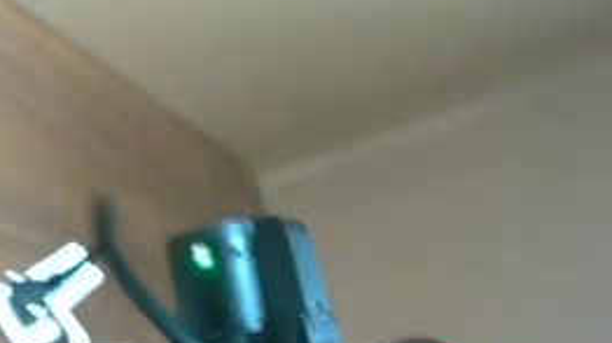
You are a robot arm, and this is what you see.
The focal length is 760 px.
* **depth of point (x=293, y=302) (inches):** 13.7
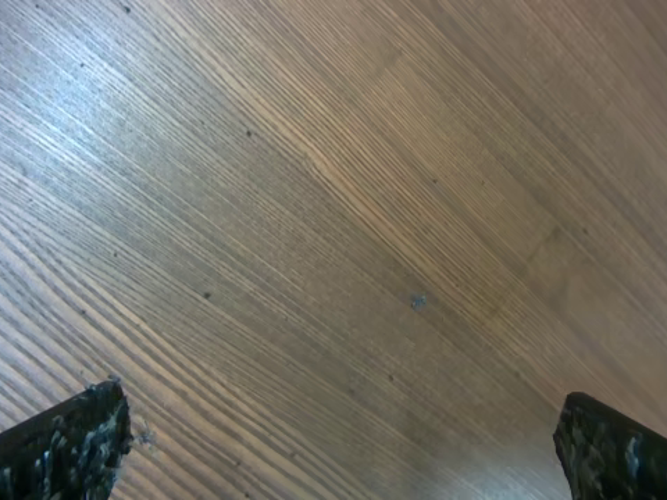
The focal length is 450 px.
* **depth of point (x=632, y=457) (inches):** 2.8
